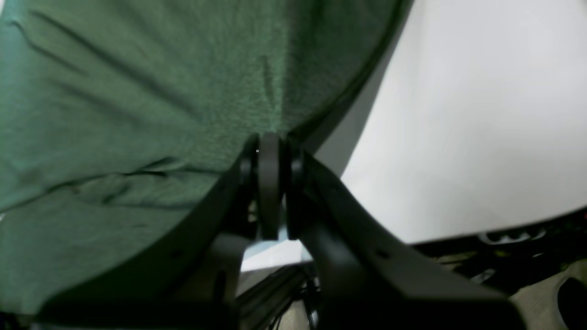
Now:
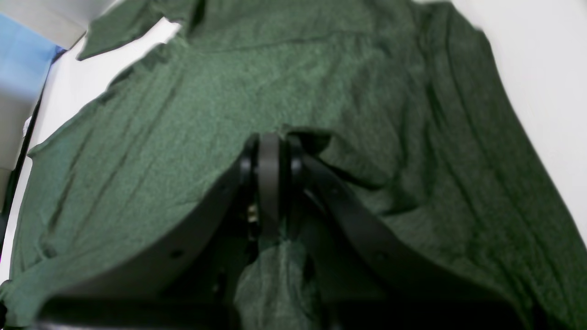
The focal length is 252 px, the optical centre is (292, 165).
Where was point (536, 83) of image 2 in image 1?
out of view
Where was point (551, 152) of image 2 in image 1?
out of view
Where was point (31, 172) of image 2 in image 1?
out of view
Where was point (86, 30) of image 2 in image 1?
out of view
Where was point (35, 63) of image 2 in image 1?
out of view
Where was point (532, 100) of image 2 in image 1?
out of view
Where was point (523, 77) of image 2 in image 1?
out of view
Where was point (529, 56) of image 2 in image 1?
out of view
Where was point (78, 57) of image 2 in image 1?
out of view
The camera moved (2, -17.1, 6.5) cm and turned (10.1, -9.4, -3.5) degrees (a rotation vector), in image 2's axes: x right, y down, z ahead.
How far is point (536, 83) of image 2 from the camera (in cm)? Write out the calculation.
Match in image 1: out of view, so can't triangulate
Depth ~ 13.5 cm
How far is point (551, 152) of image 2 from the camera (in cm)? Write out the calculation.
Match in image 1: out of view, so can't triangulate
Depth ~ 12.3 cm
